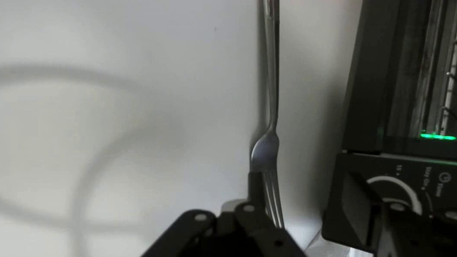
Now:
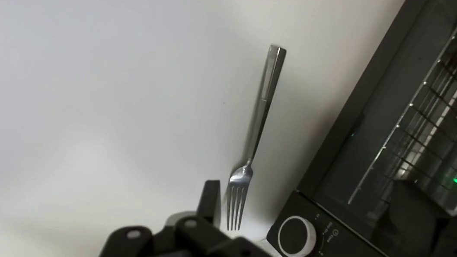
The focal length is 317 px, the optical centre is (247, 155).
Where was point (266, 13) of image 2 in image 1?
out of view
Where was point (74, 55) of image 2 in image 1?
out of view
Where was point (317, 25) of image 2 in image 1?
out of view
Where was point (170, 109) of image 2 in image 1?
[134, 40]
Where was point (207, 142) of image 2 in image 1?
[206, 100]
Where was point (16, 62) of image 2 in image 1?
out of view
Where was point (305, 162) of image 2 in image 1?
[331, 117]
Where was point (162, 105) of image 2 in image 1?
[118, 32]
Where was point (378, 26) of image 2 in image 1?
out of view
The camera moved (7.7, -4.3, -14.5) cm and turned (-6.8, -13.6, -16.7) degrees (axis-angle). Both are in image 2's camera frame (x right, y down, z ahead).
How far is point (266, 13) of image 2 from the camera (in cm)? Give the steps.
Same point in image 1: out of view, so can't triangulate
Depth by eye ≈ 30.9 cm
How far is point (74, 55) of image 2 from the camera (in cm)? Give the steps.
Same point in image 1: out of view, so can't triangulate
Depth by eye ≈ 25.9 cm
